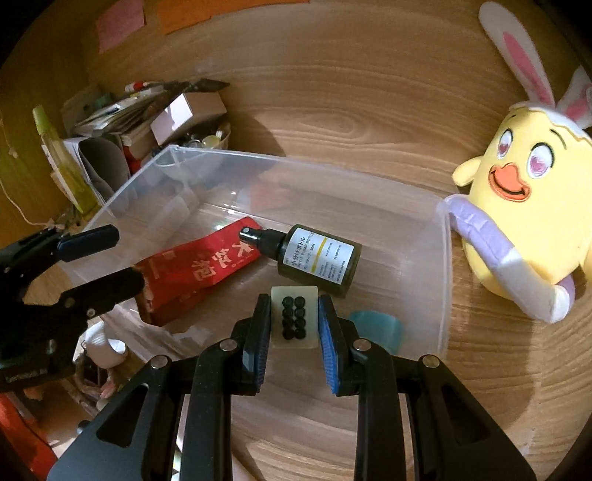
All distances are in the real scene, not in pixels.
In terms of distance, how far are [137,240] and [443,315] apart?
24.7 centimetres

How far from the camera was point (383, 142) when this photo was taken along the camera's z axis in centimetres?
23.2

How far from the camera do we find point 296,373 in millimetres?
141

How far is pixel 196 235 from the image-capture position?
0.22 metres

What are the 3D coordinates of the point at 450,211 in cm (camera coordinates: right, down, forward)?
(13.1, -2.9, 15.4)

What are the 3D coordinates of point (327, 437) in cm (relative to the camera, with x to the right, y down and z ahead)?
(2.4, 12.6, 11.1)

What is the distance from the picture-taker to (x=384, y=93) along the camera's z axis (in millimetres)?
187

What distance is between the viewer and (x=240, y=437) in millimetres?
112

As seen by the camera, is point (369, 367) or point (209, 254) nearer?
point (369, 367)

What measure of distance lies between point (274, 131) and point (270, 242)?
177 millimetres

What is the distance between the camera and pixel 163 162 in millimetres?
195

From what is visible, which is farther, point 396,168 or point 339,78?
point 396,168

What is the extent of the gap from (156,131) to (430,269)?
31.7cm

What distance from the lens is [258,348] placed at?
78 millimetres

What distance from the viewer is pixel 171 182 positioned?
8.42 inches

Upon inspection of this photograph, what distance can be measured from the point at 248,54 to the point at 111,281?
0.26 m

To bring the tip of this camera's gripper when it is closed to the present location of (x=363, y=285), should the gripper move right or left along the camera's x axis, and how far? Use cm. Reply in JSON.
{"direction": "right", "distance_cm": 5.7}

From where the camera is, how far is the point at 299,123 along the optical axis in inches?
9.87

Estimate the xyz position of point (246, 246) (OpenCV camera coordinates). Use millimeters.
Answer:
(-39, 1, 197)

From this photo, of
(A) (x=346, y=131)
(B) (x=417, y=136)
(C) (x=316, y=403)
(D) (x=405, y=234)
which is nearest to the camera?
(C) (x=316, y=403)

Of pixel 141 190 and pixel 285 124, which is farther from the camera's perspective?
pixel 285 124

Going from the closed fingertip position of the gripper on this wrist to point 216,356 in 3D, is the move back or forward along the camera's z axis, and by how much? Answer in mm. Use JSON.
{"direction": "back", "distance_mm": 59}

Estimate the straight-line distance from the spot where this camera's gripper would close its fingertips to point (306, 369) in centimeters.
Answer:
5.2

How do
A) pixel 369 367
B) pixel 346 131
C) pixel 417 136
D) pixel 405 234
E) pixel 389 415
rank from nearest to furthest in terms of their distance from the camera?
pixel 389 415, pixel 369 367, pixel 405 234, pixel 417 136, pixel 346 131

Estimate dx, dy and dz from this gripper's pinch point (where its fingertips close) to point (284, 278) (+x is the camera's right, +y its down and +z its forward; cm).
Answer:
(-0.7, -1.0, 5.9)

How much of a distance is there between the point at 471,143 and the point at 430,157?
0.06 metres

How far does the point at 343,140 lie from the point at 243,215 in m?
0.15
